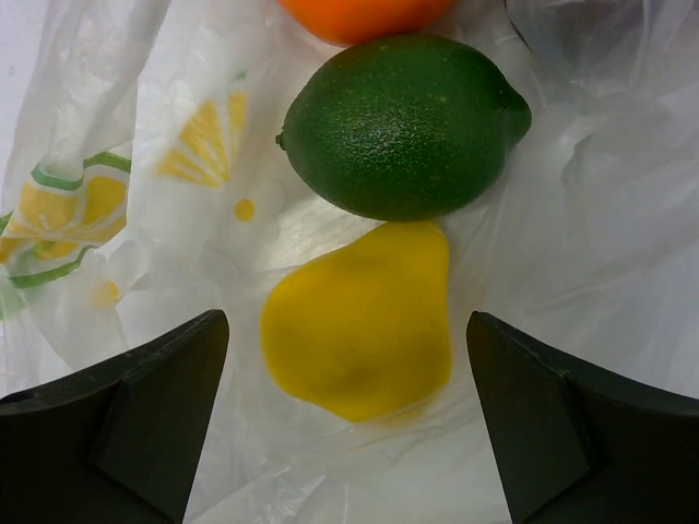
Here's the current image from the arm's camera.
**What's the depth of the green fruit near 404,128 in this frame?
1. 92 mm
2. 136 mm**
2. 136 mm

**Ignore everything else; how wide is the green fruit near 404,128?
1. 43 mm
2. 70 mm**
2. 70 mm

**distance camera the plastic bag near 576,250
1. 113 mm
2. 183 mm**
2. 183 mm

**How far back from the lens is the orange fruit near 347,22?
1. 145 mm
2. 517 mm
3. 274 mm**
1. 145 mm

